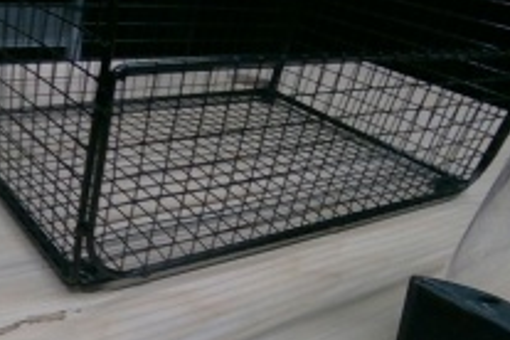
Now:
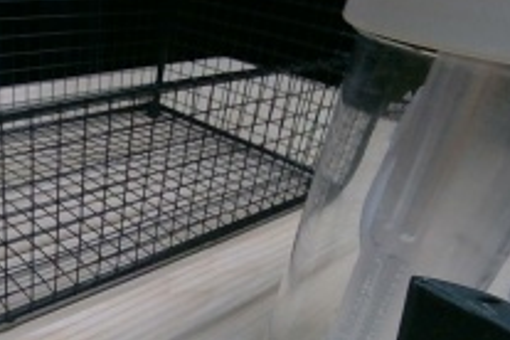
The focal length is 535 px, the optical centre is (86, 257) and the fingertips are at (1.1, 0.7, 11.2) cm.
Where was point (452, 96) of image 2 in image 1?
out of view
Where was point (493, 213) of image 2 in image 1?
out of view
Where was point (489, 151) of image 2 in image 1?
out of view
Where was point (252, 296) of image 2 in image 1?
[385, 285]
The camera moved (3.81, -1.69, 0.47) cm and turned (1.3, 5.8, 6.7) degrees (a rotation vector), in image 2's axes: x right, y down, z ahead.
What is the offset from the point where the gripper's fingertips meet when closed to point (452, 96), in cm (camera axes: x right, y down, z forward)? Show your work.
Match in image 1: out of view, so can't triangulate
Estimated depth ≈ 12.5 cm
Right of the camera ≈ 8.7 cm
Down from the camera ≈ -3.8 cm
From the fingertips = (right, down, depth) - fingertips = (8.7, -3.8, 12.5) - (1.1, 0.7, 11.2) = (7.6, -4.5, 1.3) cm
Between the fingers? no
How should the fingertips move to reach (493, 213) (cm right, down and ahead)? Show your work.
Match in image 1: out of view, so can't triangulate
Estimated depth ≈ 13.1 cm
Right of the camera = (x - centre x) · depth / focal length = (493 - 86) · 13.1 / 535 = 10.0 cm
Down from the camera = (y - centre y) · depth / focal length = (213 - 257) · 13.1 / 535 = -1.1 cm
From the fingertips = (right, down, depth) - fingertips = (10.0, -1.1, 13.1) - (1.1, 0.7, 11.2) = (8.9, -1.8, 1.9) cm
Between the fingers? no
